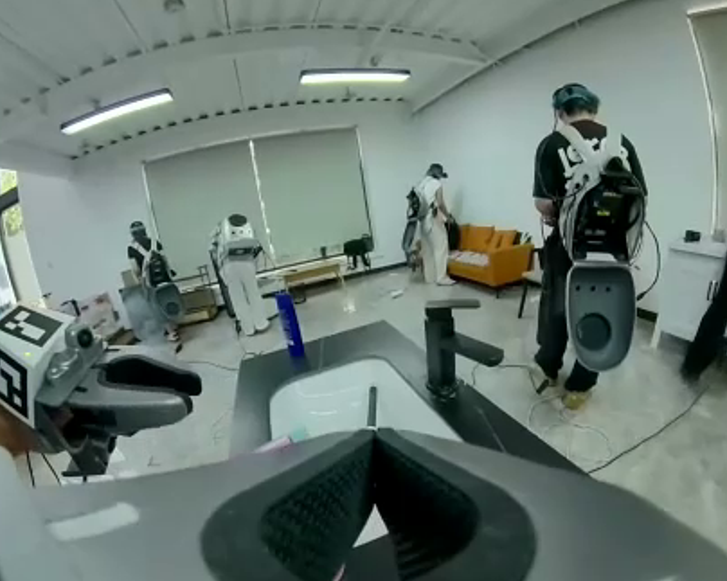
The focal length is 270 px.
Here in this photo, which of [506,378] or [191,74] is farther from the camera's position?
[191,74]

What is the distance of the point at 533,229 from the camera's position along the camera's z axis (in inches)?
113.68

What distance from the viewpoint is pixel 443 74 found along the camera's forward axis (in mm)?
3239

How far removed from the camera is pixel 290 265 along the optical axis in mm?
4595

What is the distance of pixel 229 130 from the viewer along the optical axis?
3.659 meters

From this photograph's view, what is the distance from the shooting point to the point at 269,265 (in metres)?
4.465

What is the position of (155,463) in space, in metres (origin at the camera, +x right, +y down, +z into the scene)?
(-1.330, 1.086, 1.316)

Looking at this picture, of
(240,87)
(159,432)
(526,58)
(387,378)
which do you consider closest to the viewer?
(387,378)

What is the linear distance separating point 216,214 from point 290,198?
1221 mm

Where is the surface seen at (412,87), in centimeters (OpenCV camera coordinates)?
(75.5, -323.2, 368.9)

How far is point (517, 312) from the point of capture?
252.8 centimetres

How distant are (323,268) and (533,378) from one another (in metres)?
3.170

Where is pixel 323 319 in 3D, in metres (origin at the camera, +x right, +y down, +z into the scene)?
(-0.496, 0.352, 3.288)

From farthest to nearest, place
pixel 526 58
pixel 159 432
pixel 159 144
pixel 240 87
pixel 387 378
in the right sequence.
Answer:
pixel 159 144, pixel 240 87, pixel 526 58, pixel 159 432, pixel 387 378

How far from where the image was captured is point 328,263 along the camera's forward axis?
458.1 cm

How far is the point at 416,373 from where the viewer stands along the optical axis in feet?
2.106

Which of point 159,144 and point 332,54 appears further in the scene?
point 159,144

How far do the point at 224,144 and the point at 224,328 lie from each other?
9.318ft

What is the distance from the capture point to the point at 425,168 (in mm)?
4593

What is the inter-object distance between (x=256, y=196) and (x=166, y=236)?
161.3 cm

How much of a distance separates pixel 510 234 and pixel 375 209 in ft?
7.891

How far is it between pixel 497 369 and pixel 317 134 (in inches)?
168.77
